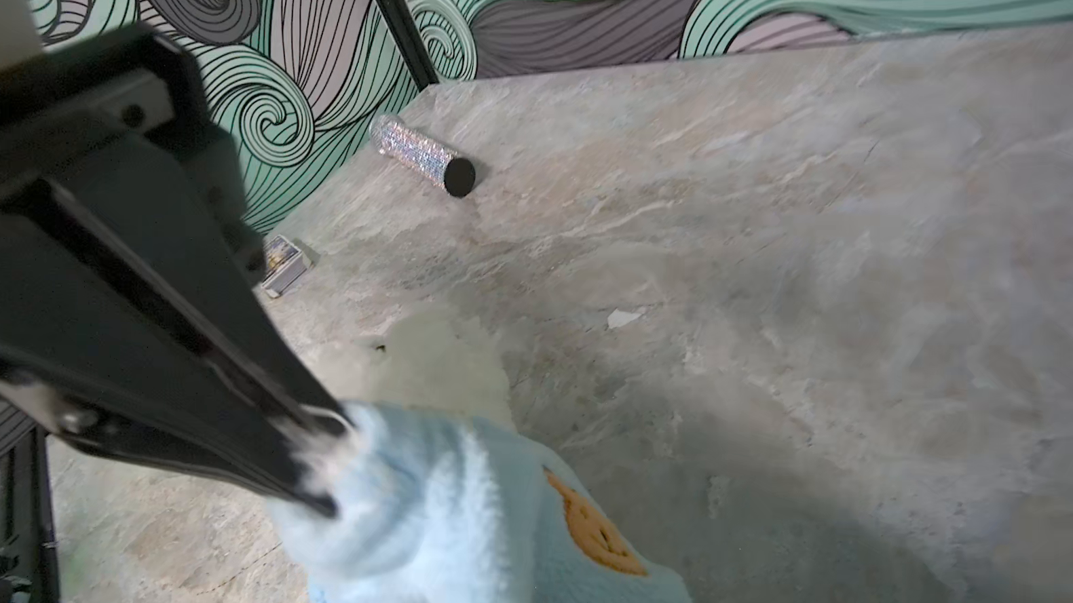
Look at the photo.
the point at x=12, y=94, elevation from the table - 23.1cm
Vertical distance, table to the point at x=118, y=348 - 19.9cm
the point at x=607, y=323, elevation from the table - 0.0cm
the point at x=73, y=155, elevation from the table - 22.1cm
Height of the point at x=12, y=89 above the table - 23.2cm
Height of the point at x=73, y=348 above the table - 20.3cm
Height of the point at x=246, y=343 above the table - 18.6cm
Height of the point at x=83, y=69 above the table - 22.9cm
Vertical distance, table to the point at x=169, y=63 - 22.2cm
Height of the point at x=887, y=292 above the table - 0.0cm
